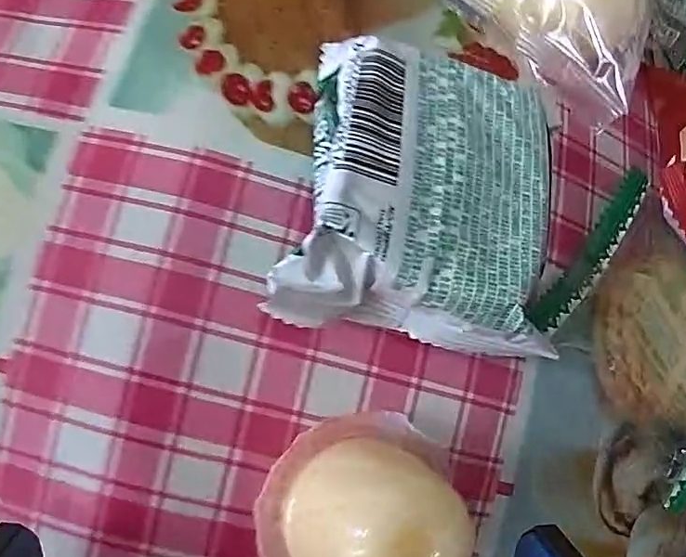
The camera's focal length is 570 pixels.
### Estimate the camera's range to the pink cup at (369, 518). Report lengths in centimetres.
Approximately 9.4 centimetres

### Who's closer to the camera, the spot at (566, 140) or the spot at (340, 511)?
The spot at (340, 511)

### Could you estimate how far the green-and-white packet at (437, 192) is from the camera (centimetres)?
Approximately 11.2 centimetres

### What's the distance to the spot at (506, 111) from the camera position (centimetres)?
Approximately 12.2 centimetres

